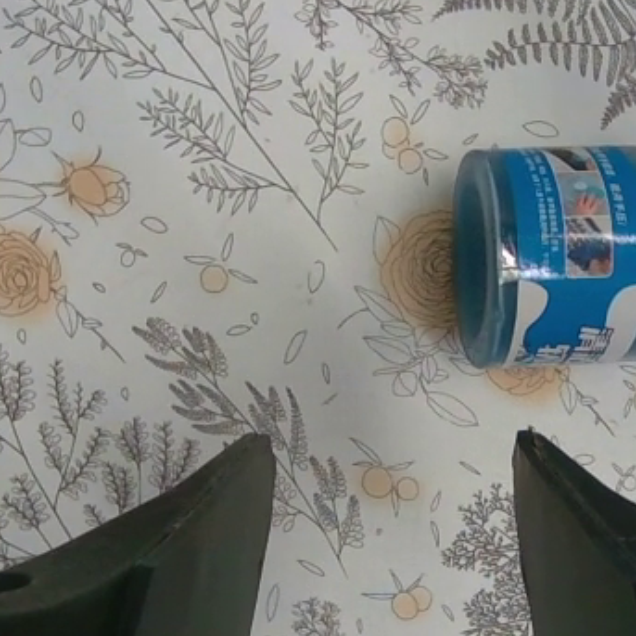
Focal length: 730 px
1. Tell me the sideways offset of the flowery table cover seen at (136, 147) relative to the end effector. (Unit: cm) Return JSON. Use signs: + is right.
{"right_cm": -8}
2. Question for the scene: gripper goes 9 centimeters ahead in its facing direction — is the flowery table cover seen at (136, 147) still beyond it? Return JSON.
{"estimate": true}
